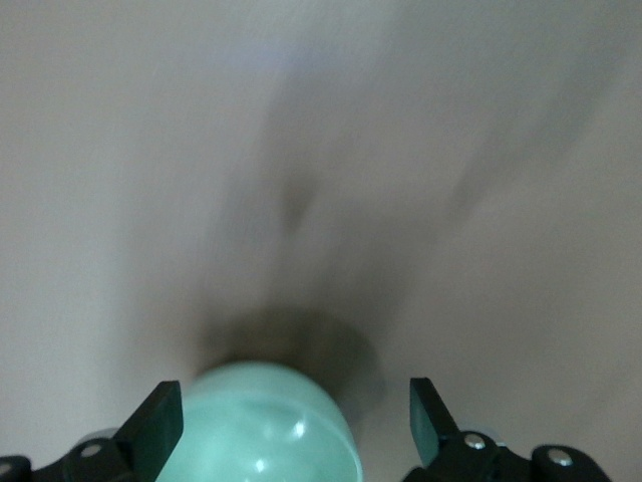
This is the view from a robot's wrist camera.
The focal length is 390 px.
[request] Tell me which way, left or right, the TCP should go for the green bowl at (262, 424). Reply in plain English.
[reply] Hmm, left.
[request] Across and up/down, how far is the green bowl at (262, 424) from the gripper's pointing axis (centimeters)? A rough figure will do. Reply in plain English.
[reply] Shift 3 cm left and 7 cm down.
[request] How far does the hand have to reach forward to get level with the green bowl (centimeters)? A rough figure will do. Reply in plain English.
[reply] 8 cm or so.
